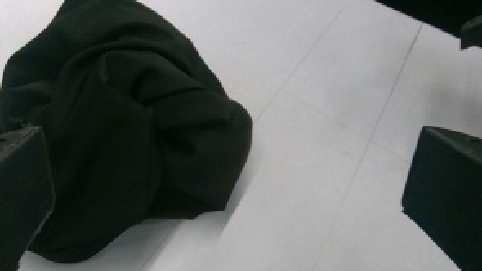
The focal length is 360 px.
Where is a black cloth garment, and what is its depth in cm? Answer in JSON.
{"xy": [110, 82], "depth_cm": 18.4}
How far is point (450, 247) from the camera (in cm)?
7.7
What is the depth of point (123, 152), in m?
0.177
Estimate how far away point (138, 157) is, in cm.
17.8
